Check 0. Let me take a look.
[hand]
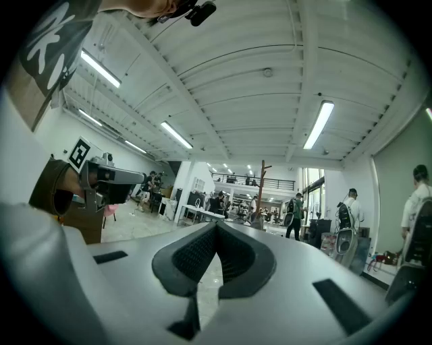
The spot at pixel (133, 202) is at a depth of 4.0 m.
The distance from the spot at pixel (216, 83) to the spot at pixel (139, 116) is 2.5 m.
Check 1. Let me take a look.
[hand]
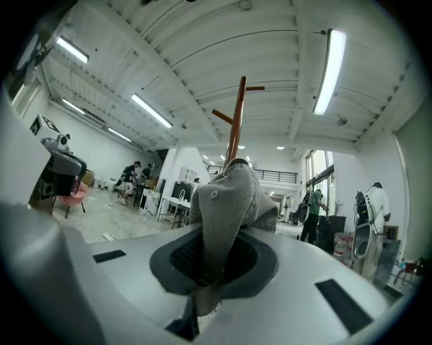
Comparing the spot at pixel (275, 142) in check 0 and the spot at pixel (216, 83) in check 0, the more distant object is the spot at pixel (275, 142) in check 0.
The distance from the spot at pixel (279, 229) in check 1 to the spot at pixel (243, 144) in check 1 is 3.8 m.
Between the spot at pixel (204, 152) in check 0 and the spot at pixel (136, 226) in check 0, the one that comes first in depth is the spot at pixel (136, 226) in check 0.
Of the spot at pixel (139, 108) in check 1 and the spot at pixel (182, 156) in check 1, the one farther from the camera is the spot at pixel (182, 156) in check 1.
